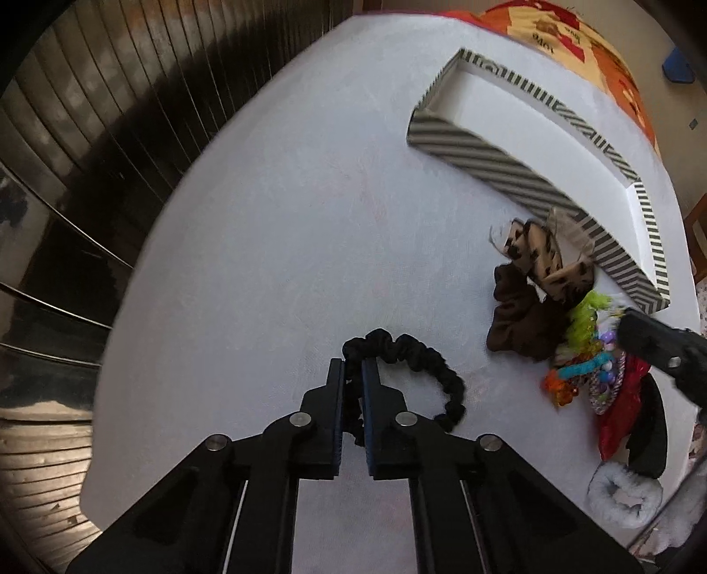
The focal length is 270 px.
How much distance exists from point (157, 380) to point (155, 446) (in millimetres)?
42

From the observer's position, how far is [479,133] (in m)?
0.20

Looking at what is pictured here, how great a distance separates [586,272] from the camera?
89mm

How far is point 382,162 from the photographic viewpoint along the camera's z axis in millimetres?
176

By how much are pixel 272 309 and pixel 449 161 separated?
0.542ft

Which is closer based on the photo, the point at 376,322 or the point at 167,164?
the point at 376,322

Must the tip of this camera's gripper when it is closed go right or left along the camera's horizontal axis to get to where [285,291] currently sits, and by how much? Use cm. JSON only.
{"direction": "left", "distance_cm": 3.6}

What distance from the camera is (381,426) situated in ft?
0.24

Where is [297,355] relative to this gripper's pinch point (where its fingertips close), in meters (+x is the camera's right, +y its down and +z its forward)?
(-0.029, -0.005, 0.005)

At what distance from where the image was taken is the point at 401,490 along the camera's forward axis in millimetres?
118

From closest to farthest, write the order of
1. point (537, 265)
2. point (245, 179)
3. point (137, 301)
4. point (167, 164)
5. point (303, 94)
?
1. point (537, 265)
2. point (137, 301)
3. point (245, 179)
4. point (303, 94)
5. point (167, 164)

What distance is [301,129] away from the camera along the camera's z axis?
0.18 m

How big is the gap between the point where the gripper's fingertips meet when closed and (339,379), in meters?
0.03

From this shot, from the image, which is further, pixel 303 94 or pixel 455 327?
pixel 303 94

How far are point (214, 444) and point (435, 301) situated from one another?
5.08 inches

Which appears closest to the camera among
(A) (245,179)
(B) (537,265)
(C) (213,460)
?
(C) (213,460)

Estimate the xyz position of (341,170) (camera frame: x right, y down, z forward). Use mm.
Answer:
(-8, -85, 171)

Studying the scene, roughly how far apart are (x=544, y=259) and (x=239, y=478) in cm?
12.6

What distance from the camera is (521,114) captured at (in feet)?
0.75

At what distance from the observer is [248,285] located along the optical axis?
0.469 ft

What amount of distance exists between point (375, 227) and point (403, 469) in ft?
0.43

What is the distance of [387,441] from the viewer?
0.07 m

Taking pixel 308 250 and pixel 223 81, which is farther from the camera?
pixel 223 81

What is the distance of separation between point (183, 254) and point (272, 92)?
17.6 cm

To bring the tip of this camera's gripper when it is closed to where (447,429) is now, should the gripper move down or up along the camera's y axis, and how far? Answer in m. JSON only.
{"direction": "down", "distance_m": 0.036}

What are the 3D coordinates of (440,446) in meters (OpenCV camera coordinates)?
(0.023, 0.040, 0.063)

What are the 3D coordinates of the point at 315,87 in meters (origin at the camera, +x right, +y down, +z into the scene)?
(-0.036, -0.198, 0.200)
